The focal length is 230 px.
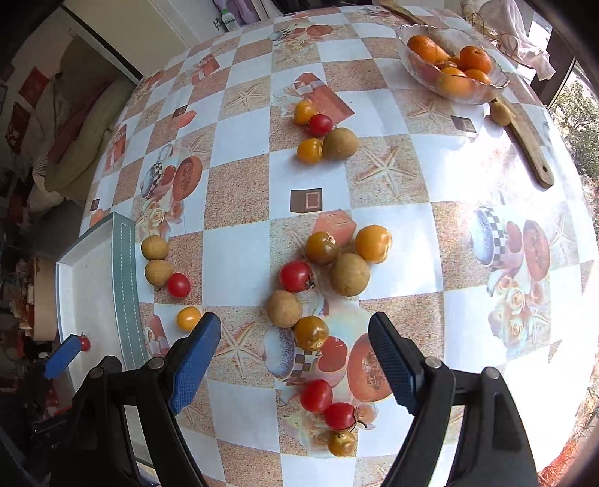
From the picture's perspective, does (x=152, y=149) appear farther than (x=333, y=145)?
Yes

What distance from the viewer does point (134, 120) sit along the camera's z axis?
0.952 ft

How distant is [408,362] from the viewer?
6.9 centimetres

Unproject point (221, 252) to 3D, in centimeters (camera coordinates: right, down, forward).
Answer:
(-6.0, -0.3, 18.6)

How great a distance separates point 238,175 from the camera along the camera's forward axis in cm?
19.5

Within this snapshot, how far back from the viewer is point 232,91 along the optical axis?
227 mm

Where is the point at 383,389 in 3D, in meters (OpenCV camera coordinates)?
(0.063, 0.094, 0.135)

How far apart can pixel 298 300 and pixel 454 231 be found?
127mm

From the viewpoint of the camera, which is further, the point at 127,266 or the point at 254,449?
the point at 127,266

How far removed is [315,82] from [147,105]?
319 millimetres

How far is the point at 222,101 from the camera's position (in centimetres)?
22.7

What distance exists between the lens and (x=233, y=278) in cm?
17.9

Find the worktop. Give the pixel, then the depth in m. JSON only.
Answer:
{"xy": [239, 262], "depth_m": 0.180}

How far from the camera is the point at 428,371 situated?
0.063m

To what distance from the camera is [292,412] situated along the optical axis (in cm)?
14.7

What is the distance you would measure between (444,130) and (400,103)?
0.049 metres

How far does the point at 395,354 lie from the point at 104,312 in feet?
1.028
